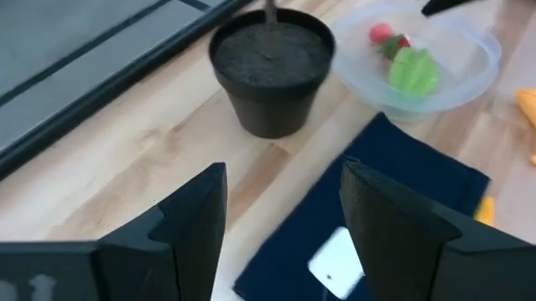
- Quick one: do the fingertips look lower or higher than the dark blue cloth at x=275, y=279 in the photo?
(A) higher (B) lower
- (A) higher
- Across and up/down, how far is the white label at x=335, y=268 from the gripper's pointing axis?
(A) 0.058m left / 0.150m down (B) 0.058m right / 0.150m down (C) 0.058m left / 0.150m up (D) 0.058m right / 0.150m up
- (B) 0.058m right / 0.150m down
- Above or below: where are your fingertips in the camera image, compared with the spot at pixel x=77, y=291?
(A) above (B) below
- (A) above
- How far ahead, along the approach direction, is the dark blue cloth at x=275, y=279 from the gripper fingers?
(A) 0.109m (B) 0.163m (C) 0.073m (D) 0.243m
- (A) 0.109m
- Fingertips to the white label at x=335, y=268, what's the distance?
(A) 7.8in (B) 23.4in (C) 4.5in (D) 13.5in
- (A) 7.8in
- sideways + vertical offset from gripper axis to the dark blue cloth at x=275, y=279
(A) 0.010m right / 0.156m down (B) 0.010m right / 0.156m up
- (A) 0.010m right / 0.156m down
